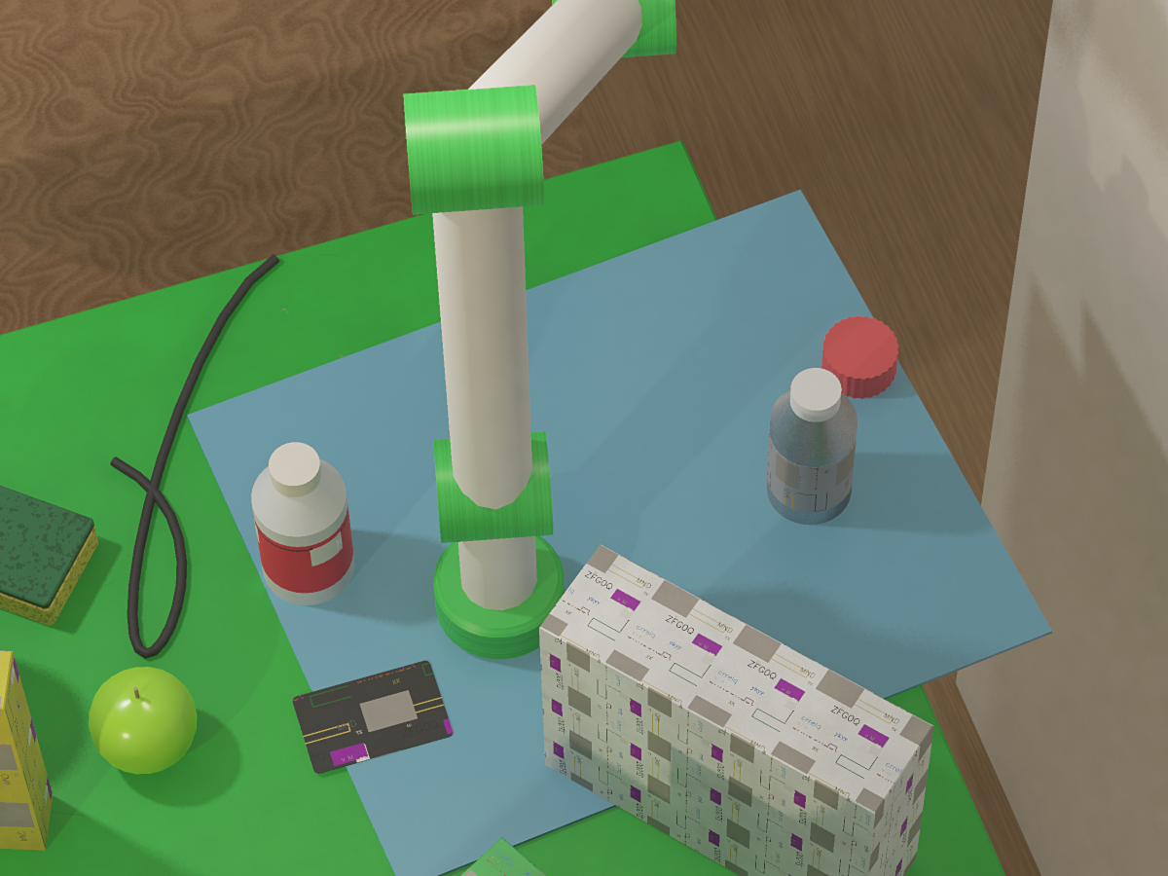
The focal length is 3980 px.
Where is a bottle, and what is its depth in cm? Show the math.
Pixel: (812, 449)
Endpoints: (769, 443), (854, 449)
Size in pixels = sqrt((854 - 769)^2 + (449 - 443)^2) = 85 px
Actual size: about 5.1 cm
Distance = focal length * actual size / size in pixels = 3980 * 5.1 / 85 = 238.8 cm
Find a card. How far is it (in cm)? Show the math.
Pixel: (372, 716)
Endpoints: (303, 736), (440, 697)
Size in pixels = sqrt((440 - 303)^2 + (736 - 697)^2) = 142 px
Actual size: about 8.5 cm
Distance = focal length * actual size / size in pixels = 3980 * 8.5 / 142 = 238.2 cm
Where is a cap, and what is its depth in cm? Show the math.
Pixel: (860, 355)
Endpoints: (855, 397), (864, 316)
Size in pixels = sqrt((864 - 855)^2 + (397 - 316)^2) = 81 px
Actual size: about 5.2 cm
Distance = focal length * actual size / size in pixels = 3980 * 5.2 / 81 = 255.5 cm
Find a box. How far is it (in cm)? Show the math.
Pixel: (725, 732)
Endpoints: (540, 638), (917, 844)
Size in pixels = sqrt((917 - 540)^2 + (844 - 638)^2) = 430 px
Actual size: about 25.5 cm
Distance = focal length * actual size / size in pixels = 3980 * 25.5 / 430 = 236.0 cm
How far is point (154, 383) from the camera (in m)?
2.51
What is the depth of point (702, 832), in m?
2.30
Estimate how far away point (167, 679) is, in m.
2.34
